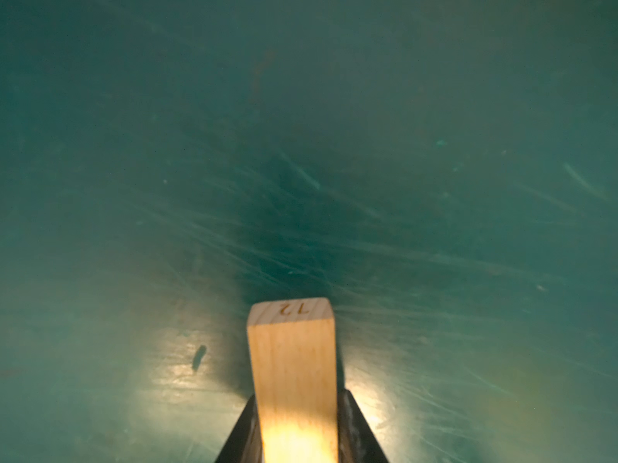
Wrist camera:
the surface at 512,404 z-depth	10 centimetres
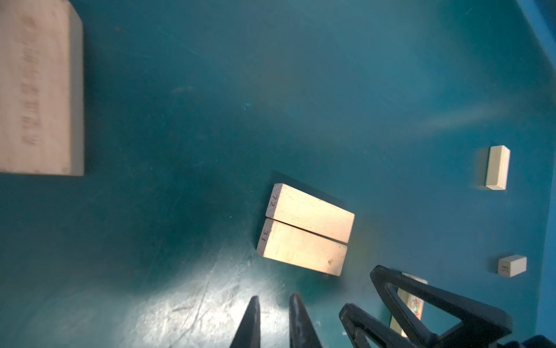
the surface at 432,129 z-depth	24 centimetres
